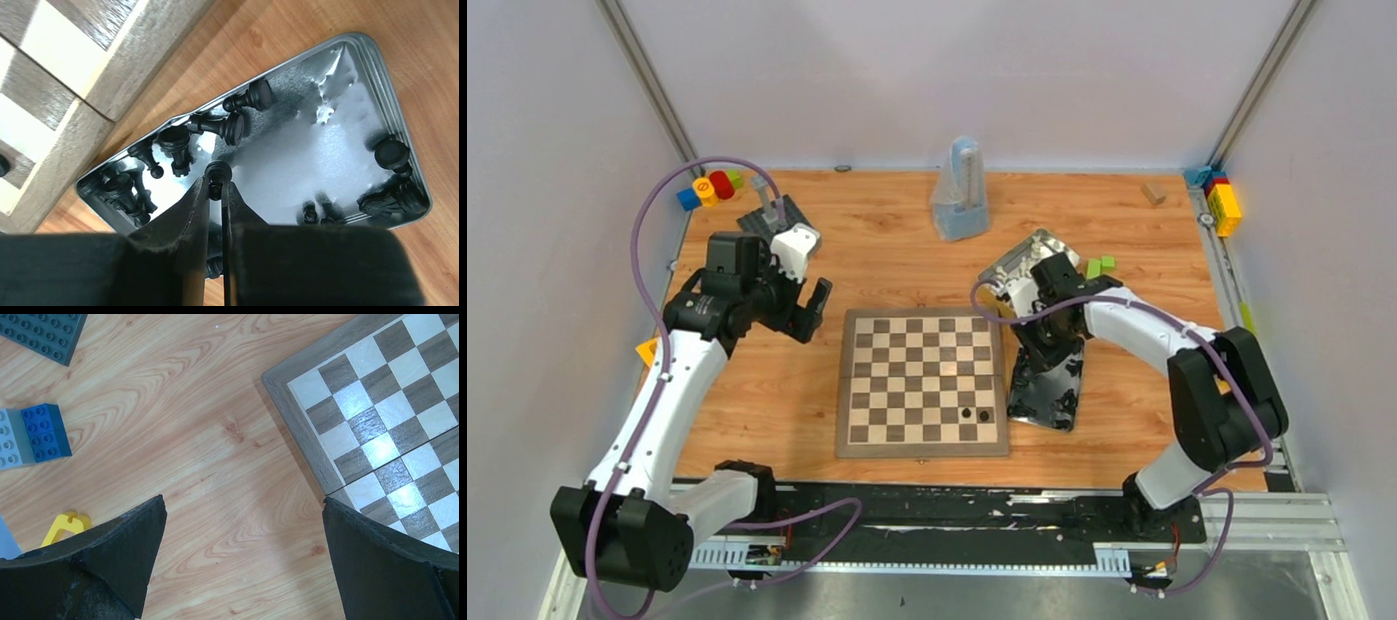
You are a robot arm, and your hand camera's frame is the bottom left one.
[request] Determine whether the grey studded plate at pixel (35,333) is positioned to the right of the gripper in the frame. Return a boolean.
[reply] False
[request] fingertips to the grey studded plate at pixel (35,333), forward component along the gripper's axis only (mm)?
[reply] 238 mm.
